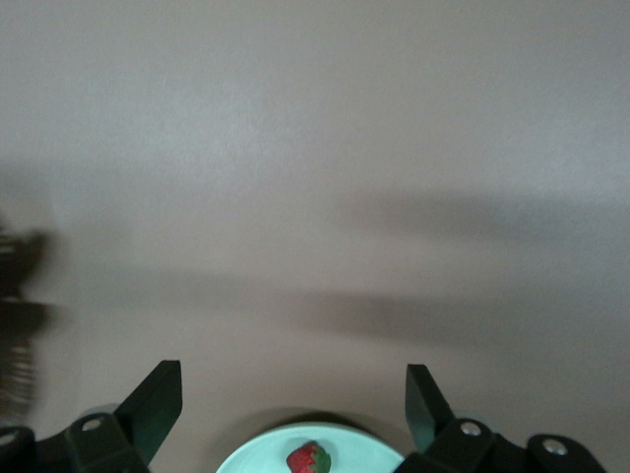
- Compute the depth of the point at (13, 150) in camera coordinates. Measure in cm.
- approximately 30 cm
- From where the camera is, is the point at (124, 423) the more distant one compared to the point at (476, 277)? (yes/no)
- no
- How far away does the point at (28, 210) sit from the point where this was shot? Measure in cm.
- approximately 31 cm
- Camera-to-point at (306, 443) range? Measure in cm.
- approximately 32 cm
- depth from camera for the point at (94, 282)
Measure in cm.
- approximately 32 cm
- What distance is there between the point at (28, 210) and the point at (13, 150)? Measure in cm.
- approximately 5 cm
- Are the camera and the point at (255, 324) separated by more than 80 cm? (yes/no)
- no
- How far is the point at (255, 324) away from the point at (306, 443)? Measure in cm.
- approximately 11 cm
